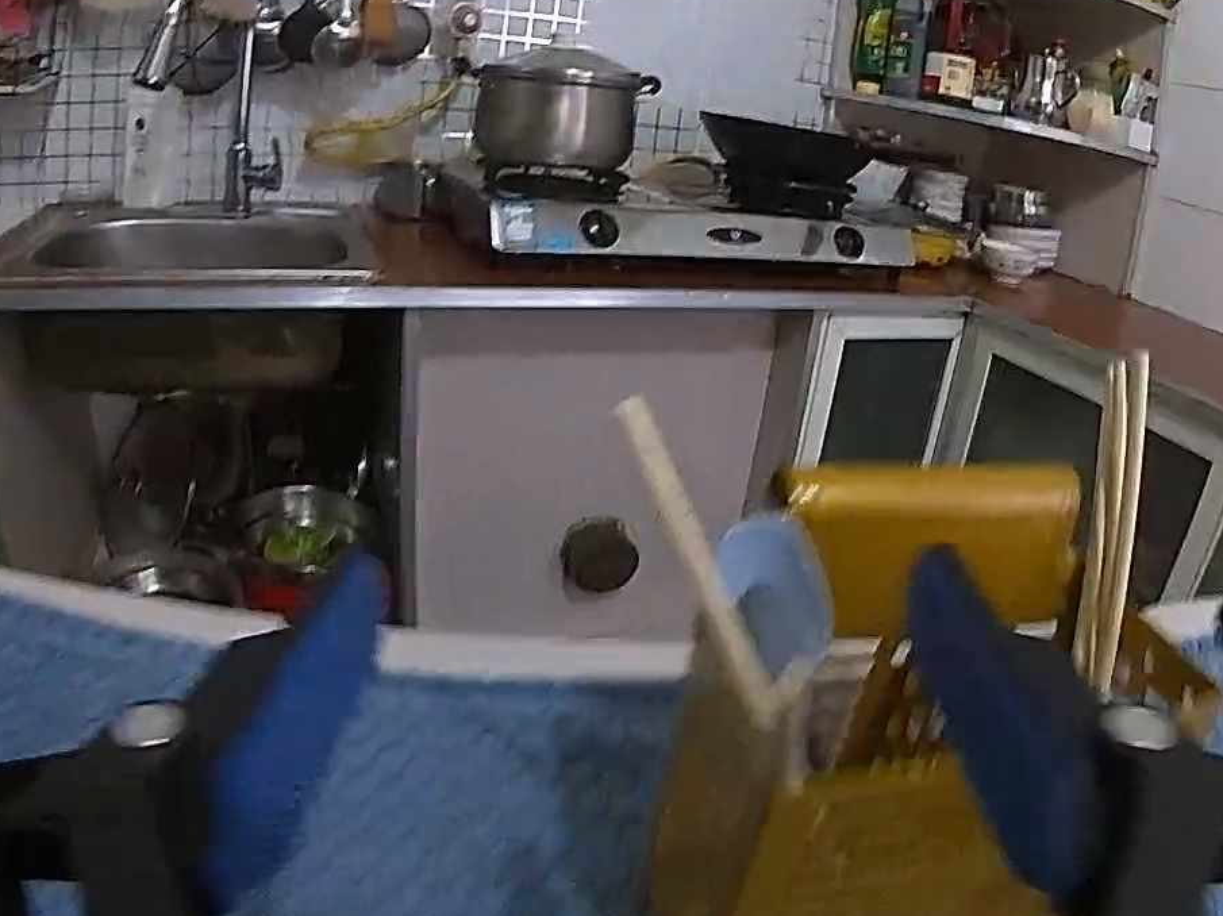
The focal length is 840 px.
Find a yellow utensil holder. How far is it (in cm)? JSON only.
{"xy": [858, 850], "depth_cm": 16.6}
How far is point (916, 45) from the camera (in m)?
1.60
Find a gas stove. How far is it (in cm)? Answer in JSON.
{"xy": [696, 222], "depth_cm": 114.0}
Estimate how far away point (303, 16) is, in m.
1.17
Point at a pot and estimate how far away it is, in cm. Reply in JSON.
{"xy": [561, 114], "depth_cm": 113.3}
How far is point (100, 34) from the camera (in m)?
1.14
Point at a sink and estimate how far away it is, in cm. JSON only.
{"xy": [196, 249], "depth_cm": 102.3}
